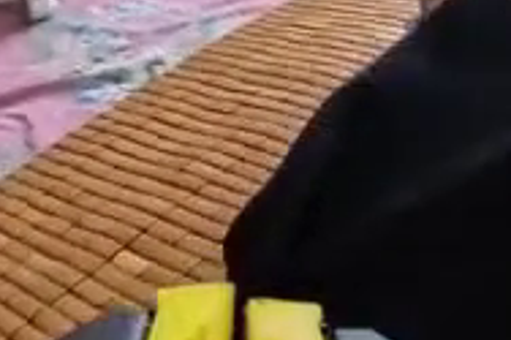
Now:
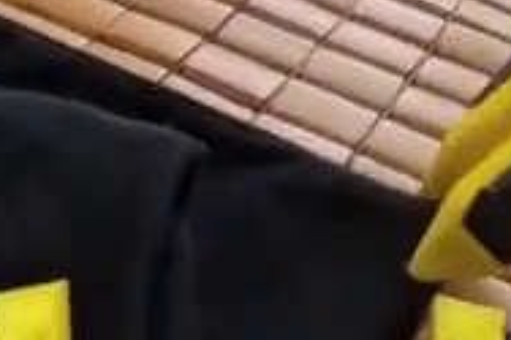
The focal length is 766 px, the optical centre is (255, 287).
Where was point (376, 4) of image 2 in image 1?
out of view
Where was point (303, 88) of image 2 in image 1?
out of view
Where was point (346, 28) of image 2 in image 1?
out of view
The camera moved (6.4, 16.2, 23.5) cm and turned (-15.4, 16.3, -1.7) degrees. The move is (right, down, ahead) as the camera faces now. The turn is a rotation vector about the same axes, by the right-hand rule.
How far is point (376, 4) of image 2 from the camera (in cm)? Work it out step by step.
In image 1: out of view, so can't triangulate
Depth ≈ 41.6 cm
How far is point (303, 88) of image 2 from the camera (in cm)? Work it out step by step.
In image 1: out of view, so can't triangulate
Depth ≈ 37.4 cm
